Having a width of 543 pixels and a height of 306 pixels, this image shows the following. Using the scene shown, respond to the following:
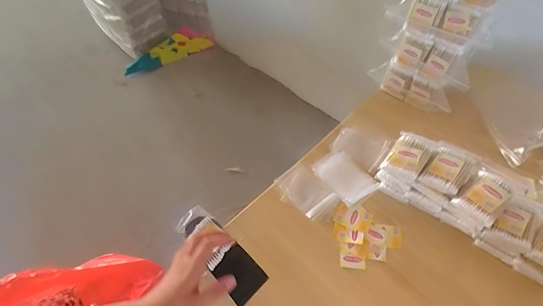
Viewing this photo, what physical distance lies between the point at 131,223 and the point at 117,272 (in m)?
0.370

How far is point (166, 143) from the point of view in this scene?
0.931 m

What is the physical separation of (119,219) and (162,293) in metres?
0.825

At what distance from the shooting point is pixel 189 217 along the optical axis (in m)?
0.584

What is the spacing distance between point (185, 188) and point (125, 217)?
0.228 metres

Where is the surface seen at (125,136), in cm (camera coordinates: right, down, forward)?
(-36.6, -4.1, 82.8)

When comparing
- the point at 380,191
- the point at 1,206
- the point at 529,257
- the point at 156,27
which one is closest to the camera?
the point at 529,257

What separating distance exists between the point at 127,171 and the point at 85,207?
229mm

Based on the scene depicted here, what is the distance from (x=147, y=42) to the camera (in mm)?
1469

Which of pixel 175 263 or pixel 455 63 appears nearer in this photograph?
pixel 175 263

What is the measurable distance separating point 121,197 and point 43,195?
21.5 cm

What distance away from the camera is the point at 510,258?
0.475 meters

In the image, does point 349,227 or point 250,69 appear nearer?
point 349,227

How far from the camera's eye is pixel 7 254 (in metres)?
1.090

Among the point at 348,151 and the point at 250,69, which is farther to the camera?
the point at 250,69

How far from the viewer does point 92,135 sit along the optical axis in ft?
2.699

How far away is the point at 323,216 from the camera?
563 mm

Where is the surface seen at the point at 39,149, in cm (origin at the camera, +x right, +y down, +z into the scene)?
(-59.6, -0.8, 85.0)

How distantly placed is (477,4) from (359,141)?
28.8 centimetres

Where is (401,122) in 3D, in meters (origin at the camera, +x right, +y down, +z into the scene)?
(0.290, -0.068, 0.736)

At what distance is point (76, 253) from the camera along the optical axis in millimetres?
1204

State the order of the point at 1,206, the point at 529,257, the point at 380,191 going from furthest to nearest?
the point at 1,206
the point at 380,191
the point at 529,257

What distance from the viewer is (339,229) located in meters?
0.549
